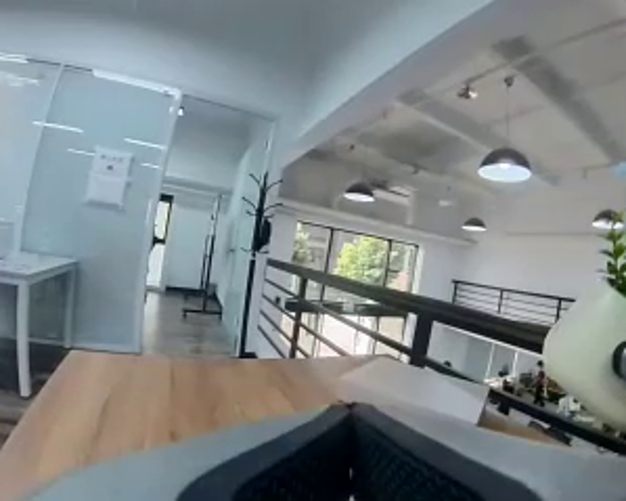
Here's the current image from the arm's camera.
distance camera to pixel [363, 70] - 2.0 m.
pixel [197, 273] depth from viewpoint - 6.3 m.
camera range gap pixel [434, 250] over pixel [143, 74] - 4.9 m.
